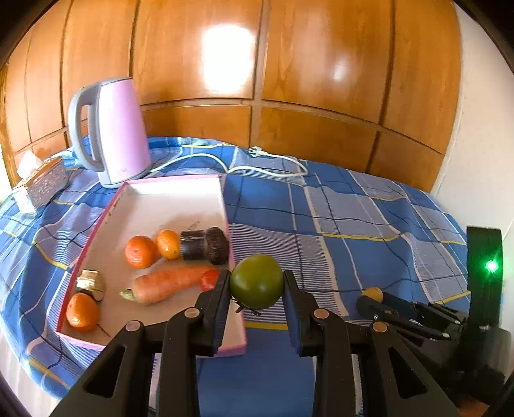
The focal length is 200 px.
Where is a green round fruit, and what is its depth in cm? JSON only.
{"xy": [256, 278], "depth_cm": 10.1}
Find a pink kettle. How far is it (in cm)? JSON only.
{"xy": [120, 151], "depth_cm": 32.0}
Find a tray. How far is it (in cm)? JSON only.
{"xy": [179, 203], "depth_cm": 31.7}
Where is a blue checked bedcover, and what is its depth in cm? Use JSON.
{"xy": [349, 232], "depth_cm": 30.9}
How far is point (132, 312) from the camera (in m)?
0.159
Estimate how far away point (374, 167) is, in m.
0.558
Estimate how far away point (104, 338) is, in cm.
12.6
